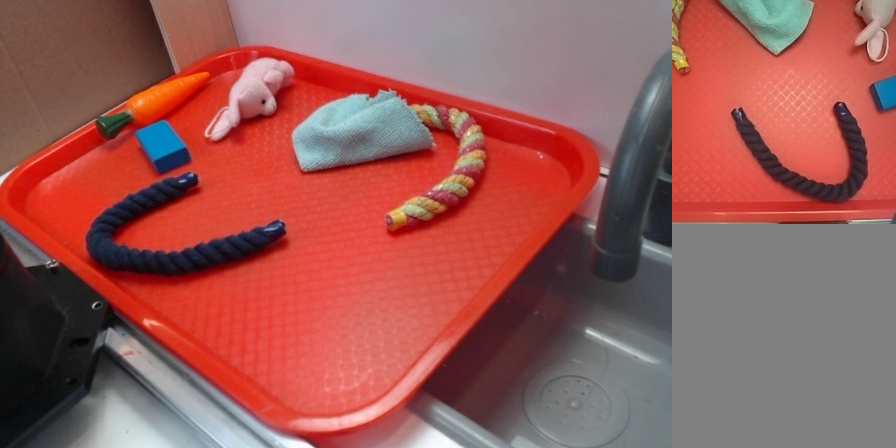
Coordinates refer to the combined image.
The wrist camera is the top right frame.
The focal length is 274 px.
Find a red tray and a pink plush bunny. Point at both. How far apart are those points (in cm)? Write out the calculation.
Red tray: at (788, 188), depth ≈ 28.4 cm
Pink plush bunny: at (879, 2), depth ≈ 27.2 cm
Gap across the image ≈ 21.2 cm
Depth gap = 28.4 - 27.2 = 1.2 cm
Distance = √(gap across the image² + depth gap²) = √(21.2² + 1.2²) = 21.2 cm
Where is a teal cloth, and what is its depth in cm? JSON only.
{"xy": [764, 5], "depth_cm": 27.6}
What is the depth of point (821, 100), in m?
0.291
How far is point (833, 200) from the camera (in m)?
0.275
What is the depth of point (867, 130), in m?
0.291
